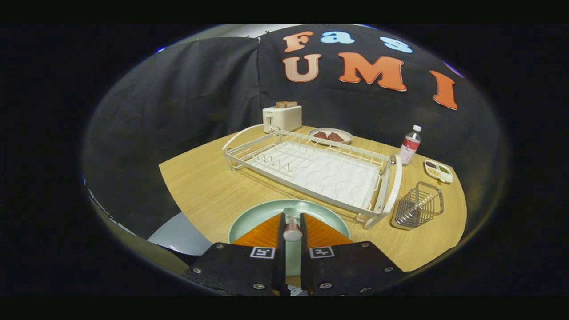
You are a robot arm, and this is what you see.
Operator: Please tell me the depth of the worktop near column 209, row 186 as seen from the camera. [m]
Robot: 0.324
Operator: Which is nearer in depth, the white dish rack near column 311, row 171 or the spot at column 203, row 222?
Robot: spot at column 203, row 222
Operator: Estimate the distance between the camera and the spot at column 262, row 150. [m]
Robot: 0.488
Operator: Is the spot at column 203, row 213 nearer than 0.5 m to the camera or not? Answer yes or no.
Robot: yes
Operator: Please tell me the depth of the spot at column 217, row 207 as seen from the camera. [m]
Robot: 0.260
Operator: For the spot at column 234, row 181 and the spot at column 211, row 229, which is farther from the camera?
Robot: spot at column 234, row 181
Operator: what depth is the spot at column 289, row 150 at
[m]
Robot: 0.471
